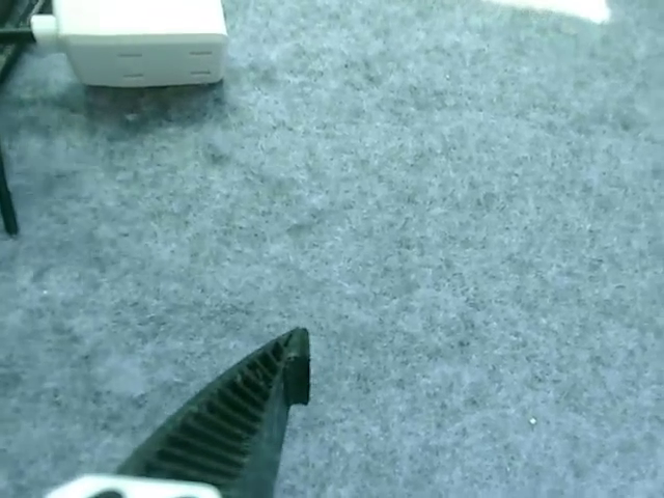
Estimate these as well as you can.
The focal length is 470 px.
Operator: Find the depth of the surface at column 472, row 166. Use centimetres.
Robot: Somewhere near 18.0 cm.
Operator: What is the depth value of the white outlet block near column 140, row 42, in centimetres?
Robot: Its depth is about 14.9 cm.
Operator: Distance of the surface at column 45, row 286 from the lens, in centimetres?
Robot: About 14.4 cm from the camera.
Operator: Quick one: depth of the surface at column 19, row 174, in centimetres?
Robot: Roughly 15.2 cm.
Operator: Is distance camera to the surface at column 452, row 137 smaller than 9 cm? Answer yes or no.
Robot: No
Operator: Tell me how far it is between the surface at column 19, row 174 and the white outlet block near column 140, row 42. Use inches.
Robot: Estimated: 2.3 in.
